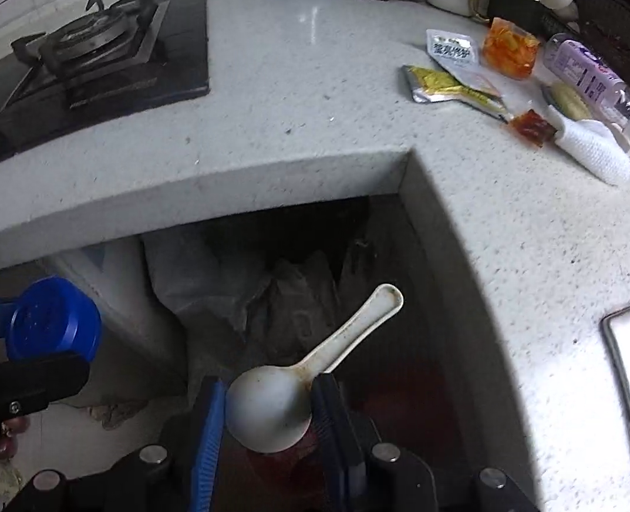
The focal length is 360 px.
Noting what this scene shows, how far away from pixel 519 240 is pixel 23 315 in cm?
26.9

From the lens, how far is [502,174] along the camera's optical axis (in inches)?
9.19

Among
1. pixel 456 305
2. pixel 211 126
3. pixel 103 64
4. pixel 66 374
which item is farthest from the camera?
pixel 103 64

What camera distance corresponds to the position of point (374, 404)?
523 mm

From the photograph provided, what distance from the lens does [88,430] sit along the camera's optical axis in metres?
0.785

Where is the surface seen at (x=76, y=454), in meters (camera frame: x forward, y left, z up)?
(0.742, 0.672, -0.562)

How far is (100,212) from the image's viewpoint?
22.0 centimetres

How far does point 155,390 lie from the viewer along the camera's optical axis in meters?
0.749

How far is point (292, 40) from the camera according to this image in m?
0.334

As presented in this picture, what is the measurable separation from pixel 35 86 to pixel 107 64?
109 mm

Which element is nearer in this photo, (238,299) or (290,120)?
(290,120)

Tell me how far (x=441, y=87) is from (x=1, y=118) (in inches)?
18.14

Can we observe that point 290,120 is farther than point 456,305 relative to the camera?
Yes

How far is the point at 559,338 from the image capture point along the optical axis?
0.547 feet

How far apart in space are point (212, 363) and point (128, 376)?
0.647ft

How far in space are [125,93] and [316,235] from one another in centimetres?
42.7

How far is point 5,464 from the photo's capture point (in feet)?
2.152

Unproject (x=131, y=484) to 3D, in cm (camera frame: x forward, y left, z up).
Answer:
(5.7, 3.7, -4.7)

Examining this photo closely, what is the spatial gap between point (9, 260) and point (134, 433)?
780 millimetres

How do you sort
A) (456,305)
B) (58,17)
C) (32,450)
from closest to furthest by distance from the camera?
(456,305) → (58,17) → (32,450)

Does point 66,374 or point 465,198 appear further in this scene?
point 465,198

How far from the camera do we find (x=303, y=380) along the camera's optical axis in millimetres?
120

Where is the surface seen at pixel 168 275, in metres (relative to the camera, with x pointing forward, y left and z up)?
(0.521, 0.224, -0.027)
